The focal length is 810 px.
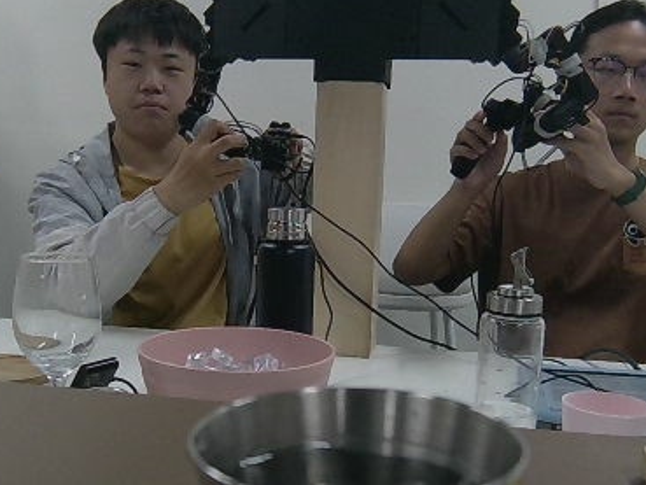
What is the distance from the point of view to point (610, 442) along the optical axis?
0.544 meters

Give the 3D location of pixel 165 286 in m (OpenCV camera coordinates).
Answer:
(-0.279, 0.077, 1.427)

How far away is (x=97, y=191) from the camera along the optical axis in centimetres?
146.3

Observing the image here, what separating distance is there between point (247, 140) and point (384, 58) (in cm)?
22.7

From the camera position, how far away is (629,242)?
1.493 m

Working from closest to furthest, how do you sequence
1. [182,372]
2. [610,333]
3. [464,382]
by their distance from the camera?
[182,372] < [464,382] < [610,333]

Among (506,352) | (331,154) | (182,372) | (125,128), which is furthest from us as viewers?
(125,128)

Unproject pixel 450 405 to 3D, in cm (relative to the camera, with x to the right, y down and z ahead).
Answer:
(4.0, 5.1, 25.5)

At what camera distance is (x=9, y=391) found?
59.9cm

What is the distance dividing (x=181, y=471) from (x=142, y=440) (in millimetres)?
57

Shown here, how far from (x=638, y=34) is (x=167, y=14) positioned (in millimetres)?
793

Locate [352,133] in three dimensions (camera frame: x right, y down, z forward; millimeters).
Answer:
(42, -153, 1169)

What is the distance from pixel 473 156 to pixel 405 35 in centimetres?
27.3

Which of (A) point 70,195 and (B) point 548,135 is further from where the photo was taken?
(A) point 70,195

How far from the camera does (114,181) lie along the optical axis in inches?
57.89

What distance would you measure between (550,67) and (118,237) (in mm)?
675

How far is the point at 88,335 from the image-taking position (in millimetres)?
698

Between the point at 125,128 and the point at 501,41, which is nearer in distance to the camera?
the point at 501,41

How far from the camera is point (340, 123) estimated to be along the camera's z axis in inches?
46.03

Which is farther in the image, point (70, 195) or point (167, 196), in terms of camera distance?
point (70, 195)

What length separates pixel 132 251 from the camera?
4.029ft

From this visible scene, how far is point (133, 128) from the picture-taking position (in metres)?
1.358

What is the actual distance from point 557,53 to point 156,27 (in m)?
0.600
